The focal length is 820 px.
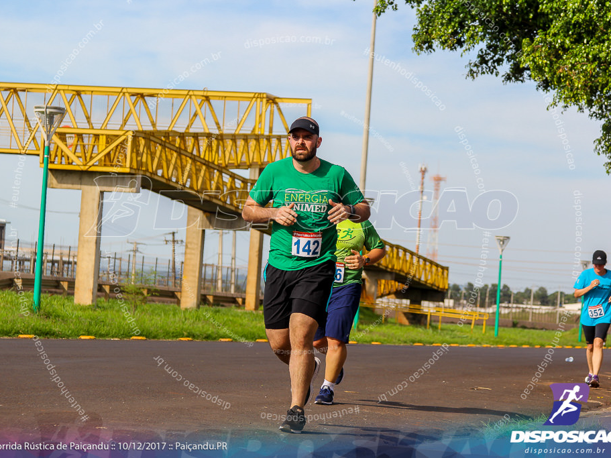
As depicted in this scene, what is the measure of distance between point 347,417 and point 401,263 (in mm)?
32081

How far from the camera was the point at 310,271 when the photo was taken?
6122mm

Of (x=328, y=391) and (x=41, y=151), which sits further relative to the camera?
(x=41, y=151)

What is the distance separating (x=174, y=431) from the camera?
5.83m

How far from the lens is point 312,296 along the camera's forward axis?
6.05m

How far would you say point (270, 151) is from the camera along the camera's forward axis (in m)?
37.4

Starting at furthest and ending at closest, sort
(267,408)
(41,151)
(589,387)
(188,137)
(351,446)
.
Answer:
1. (188,137)
2. (41,151)
3. (589,387)
4. (267,408)
5. (351,446)

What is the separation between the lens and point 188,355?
1282 centimetres

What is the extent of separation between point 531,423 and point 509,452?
1793 millimetres

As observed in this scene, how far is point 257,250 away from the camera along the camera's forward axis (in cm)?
3476

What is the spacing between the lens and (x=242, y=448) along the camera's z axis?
532cm

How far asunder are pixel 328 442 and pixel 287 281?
1.21 m

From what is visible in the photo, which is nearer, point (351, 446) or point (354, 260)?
point (351, 446)

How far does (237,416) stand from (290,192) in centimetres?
203

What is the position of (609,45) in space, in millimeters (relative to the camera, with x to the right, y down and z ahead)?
(4729, -2850, 12881)

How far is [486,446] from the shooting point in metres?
5.97

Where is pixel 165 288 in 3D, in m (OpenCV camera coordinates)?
(-6.60, 2.82, 38.90)

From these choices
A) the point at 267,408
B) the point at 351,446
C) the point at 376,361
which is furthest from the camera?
the point at 376,361

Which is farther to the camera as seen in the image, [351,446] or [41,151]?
[41,151]

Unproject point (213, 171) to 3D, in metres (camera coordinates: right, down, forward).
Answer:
(-3.40, -2.14, 30.48)

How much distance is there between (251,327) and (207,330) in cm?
278

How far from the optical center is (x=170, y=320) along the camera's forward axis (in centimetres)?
2037

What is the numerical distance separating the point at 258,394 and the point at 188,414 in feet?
6.07
